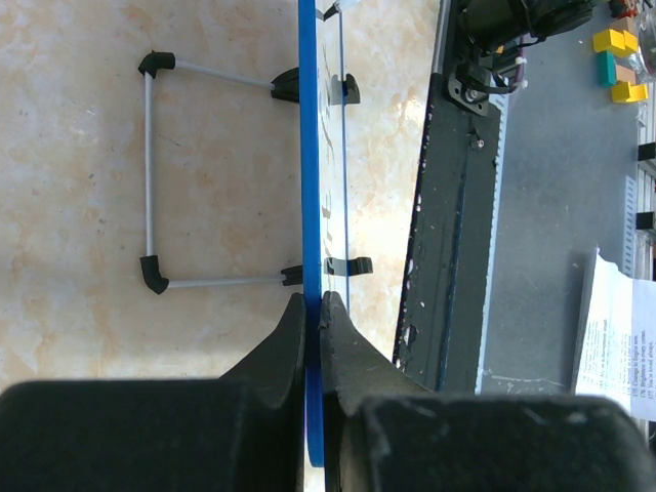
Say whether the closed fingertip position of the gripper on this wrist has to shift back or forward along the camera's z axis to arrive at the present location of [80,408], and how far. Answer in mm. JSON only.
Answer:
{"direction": "back", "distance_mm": 117}

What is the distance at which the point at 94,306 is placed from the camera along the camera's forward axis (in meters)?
0.262

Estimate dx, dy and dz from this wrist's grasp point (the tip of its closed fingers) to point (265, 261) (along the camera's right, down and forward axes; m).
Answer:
(-0.043, -0.007, 0.186)

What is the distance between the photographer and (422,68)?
0.459 m

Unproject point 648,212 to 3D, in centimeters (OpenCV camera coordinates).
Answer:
(53.6, -5.6, 74.8)

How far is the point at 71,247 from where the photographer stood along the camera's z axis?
257mm

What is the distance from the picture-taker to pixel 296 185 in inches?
13.99

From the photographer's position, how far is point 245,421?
3.2 centimetres

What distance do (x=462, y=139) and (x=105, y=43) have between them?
35.6cm

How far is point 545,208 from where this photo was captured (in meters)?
0.580

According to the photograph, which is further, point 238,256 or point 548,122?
point 548,122

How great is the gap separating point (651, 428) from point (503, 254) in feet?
1.952

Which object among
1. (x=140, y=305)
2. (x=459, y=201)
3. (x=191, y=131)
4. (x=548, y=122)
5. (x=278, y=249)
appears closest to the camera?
(x=140, y=305)

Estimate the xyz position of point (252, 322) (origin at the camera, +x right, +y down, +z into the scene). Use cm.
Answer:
(-5.6, 5.6, 32.5)

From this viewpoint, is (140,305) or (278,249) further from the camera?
(278,249)

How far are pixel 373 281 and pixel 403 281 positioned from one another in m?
0.038

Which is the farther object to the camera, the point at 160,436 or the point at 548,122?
the point at 548,122

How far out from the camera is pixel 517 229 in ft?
1.761

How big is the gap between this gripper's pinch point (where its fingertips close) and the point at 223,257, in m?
0.180

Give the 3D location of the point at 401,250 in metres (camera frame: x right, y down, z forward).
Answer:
(0.069, 0.004, 0.422)

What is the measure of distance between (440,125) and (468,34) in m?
0.112

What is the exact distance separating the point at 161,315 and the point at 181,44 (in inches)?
7.36

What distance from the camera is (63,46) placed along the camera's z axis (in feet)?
0.855

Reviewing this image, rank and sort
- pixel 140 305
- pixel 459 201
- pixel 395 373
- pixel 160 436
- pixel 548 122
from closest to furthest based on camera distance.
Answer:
pixel 160 436
pixel 395 373
pixel 140 305
pixel 459 201
pixel 548 122

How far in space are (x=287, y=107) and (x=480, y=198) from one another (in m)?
0.253

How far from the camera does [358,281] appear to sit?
0.388 meters

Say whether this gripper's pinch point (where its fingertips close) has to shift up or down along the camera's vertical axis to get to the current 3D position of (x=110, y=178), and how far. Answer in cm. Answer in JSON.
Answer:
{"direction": "up", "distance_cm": 6.1}
